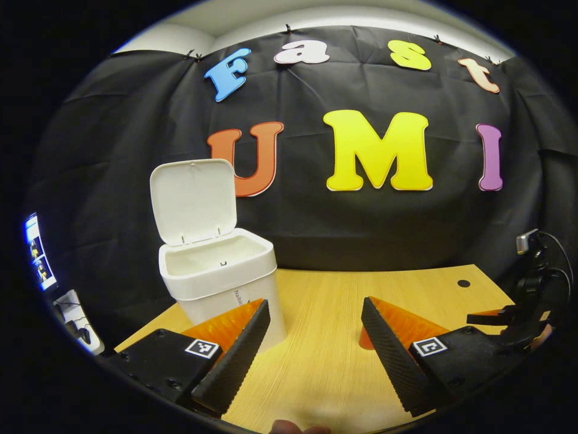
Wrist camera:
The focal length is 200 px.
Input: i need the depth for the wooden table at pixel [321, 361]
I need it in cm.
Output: 31.1 cm
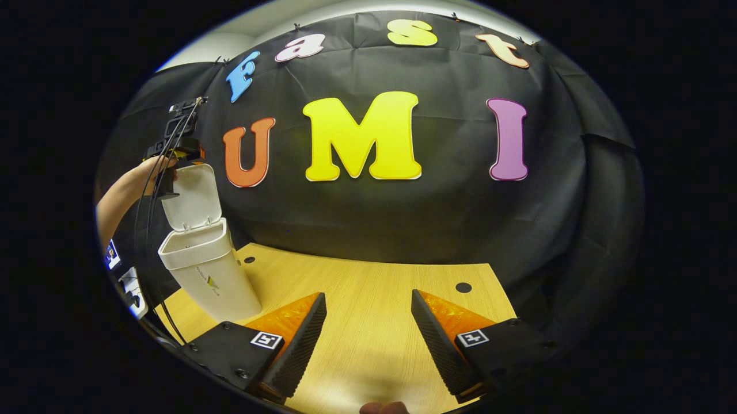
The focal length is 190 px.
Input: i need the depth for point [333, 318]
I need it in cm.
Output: 39.9 cm
